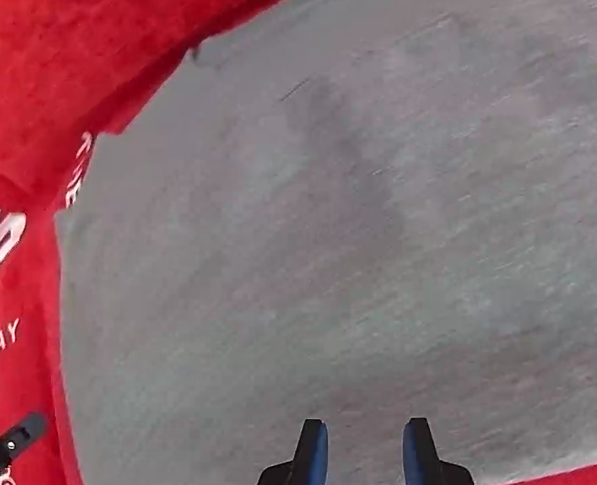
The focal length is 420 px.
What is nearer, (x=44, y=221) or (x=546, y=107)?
(x=546, y=107)

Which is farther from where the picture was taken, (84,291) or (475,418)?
(84,291)

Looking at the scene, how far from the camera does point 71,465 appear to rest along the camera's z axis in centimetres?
32.5

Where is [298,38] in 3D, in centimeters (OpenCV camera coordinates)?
(-0.4, -12.7, 24.0)

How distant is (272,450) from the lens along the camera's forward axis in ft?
0.578

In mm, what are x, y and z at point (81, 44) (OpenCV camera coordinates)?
(-164, -153, 256)

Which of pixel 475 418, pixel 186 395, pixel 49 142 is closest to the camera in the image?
pixel 475 418

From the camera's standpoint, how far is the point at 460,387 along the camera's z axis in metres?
0.144

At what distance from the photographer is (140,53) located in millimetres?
288

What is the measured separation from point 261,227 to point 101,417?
16.3 centimetres

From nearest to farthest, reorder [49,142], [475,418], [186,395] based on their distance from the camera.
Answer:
1. [475,418]
2. [186,395]
3. [49,142]

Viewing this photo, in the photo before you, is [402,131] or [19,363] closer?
[402,131]

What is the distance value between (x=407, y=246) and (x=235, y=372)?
10.4 centimetres

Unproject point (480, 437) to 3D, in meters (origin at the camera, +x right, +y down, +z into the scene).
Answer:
(0.068, 0.072, 0.134)

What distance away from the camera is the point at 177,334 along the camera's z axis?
23.0 centimetres

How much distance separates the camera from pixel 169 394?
21.9 centimetres

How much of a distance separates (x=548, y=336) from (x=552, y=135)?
0.084 metres

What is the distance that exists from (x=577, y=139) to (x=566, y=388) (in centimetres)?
10.2

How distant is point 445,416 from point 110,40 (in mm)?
319

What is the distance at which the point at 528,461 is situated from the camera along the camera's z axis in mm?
122

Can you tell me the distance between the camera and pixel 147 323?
245 mm

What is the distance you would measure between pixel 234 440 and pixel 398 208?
13.5cm

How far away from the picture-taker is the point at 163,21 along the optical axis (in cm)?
26.5
